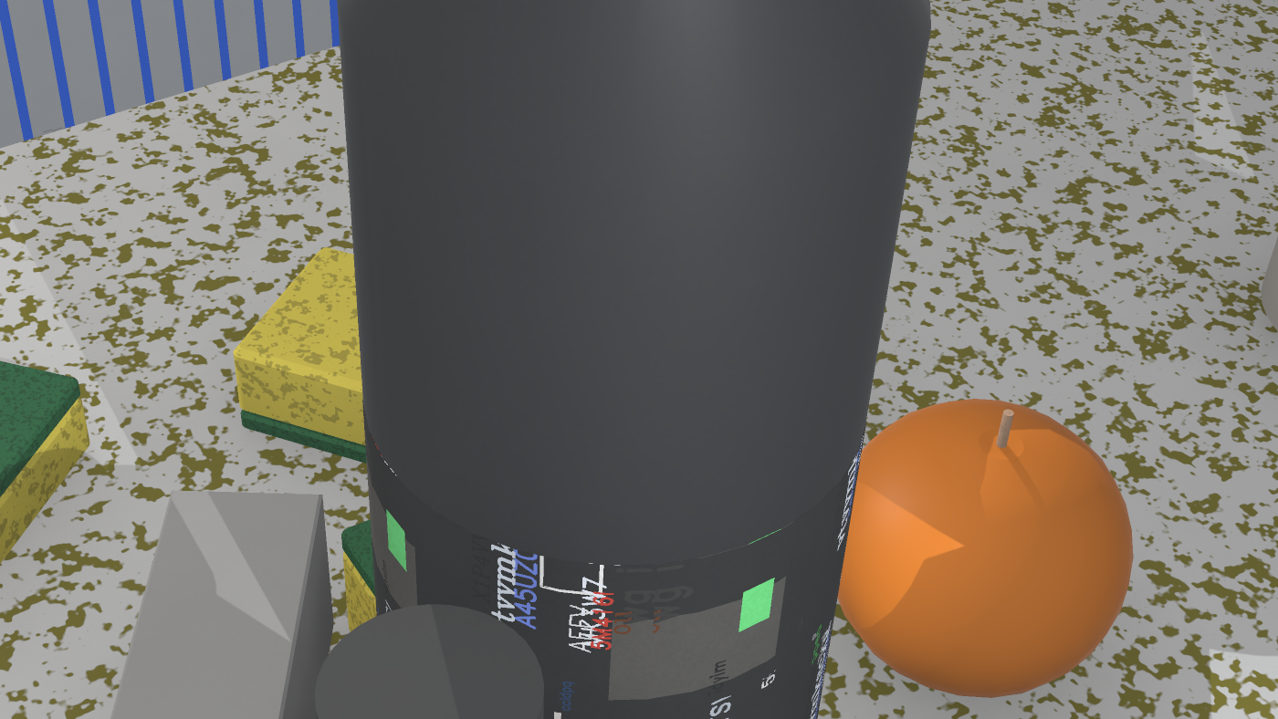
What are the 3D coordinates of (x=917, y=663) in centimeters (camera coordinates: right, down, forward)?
(6.7, 7.4, 45.0)

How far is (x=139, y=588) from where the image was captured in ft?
1.616

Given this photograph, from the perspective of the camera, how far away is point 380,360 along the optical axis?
11.59 inches

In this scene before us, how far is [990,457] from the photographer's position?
1.455 ft

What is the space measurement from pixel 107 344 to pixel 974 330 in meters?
0.271

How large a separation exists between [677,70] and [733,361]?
48 mm

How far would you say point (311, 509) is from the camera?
450 millimetres

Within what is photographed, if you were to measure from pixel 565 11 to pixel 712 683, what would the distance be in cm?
12.8

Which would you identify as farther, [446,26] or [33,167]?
[33,167]

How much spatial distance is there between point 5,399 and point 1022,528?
275mm

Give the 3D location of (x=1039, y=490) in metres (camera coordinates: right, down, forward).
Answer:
(0.094, 0.031, 0.438)

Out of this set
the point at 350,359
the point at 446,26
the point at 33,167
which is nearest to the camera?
the point at 446,26

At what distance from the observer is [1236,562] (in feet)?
1.701

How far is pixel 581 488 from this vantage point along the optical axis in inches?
11.13

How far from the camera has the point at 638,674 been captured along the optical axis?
31.0 centimetres

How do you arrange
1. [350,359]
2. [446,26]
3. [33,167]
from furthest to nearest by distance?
[33,167] → [350,359] → [446,26]

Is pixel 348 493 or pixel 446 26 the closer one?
pixel 446 26

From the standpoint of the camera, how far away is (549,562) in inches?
11.57

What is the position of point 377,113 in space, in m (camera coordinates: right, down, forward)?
(-0.037, -0.035, 0.262)

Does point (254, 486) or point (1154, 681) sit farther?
point (254, 486)

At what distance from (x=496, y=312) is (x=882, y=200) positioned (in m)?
0.059

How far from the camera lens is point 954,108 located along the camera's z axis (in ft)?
2.284

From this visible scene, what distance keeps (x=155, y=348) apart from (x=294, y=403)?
0.219ft
